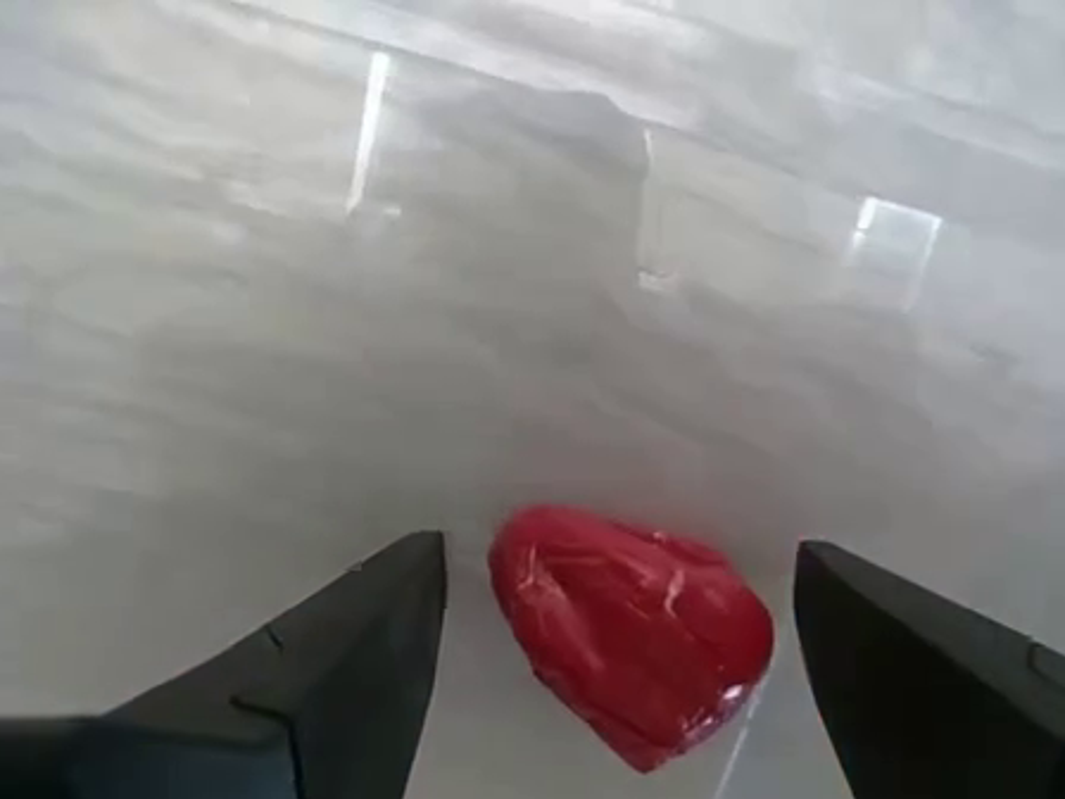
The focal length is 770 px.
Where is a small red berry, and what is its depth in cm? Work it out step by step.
Pixel: (628, 631)
Opposite edges: (523, 509), (730, 716)
Size in the image = sqrt((730 - 523)^2 + (716 - 509)^2) = 293 px
True size: about 3.7 cm
Depth = focal length * true size / size in the image = 770 * 3.7 / 293 = 9.7 cm
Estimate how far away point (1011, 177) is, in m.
0.099
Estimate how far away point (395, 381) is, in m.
0.102
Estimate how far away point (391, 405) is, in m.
0.103
